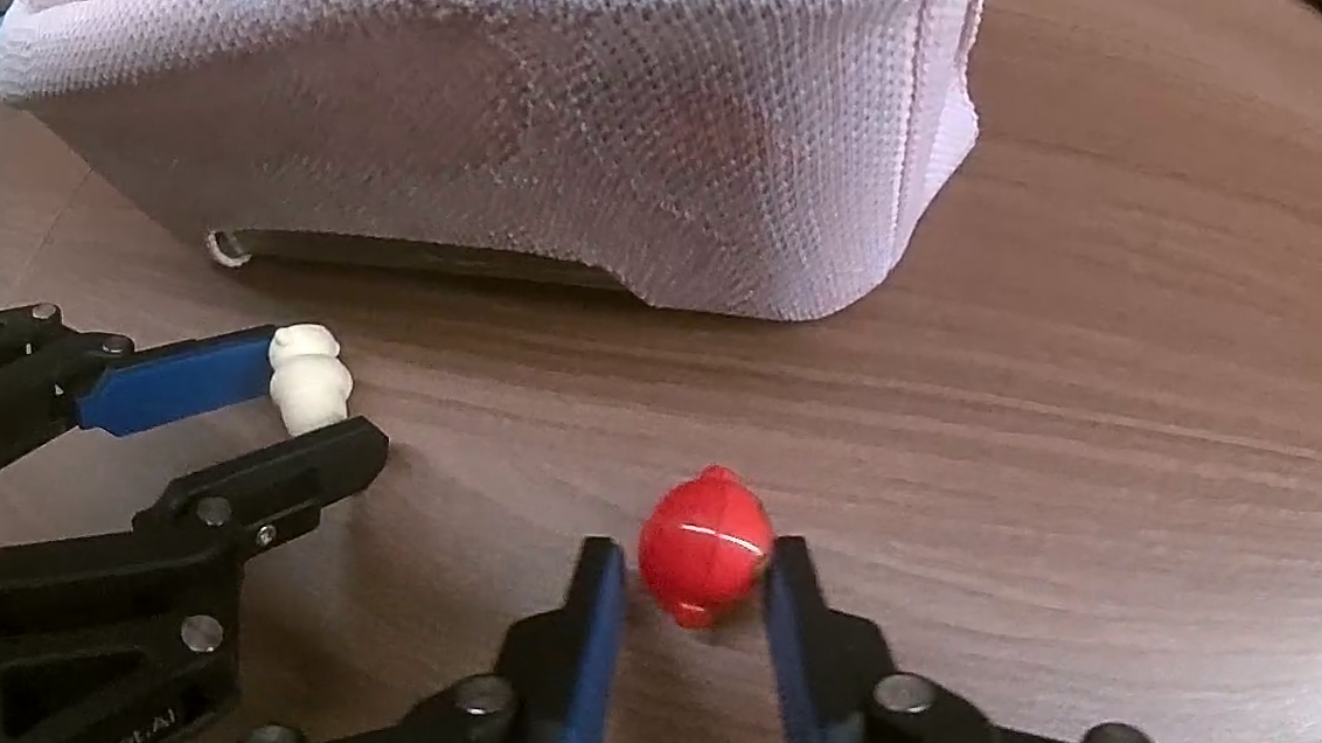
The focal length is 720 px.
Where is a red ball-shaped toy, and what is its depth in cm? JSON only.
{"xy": [708, 547], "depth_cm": 11.1}
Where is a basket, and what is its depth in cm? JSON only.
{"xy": [503, 74], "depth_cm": 8.8}
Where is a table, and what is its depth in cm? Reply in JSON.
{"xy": [1181, 366], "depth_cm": 14.3}
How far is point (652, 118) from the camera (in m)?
0.095
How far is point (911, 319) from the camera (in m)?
0.156
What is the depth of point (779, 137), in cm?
9.6
